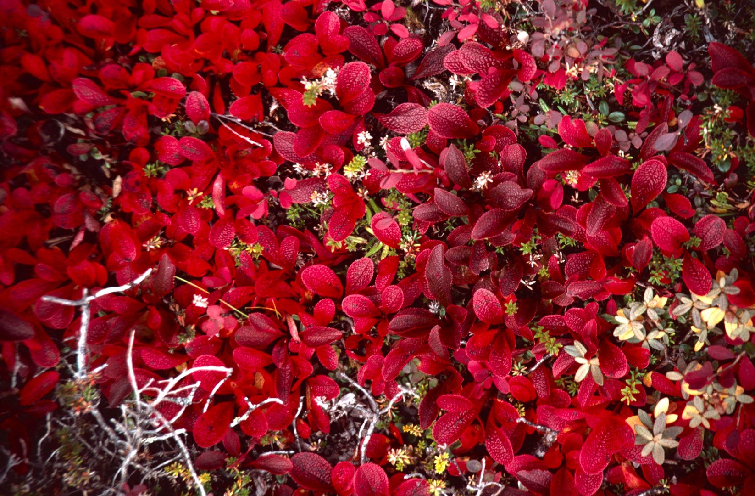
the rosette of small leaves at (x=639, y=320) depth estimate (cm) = 26.6
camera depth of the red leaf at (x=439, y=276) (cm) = 26.2
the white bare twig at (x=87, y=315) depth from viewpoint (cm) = 26.3
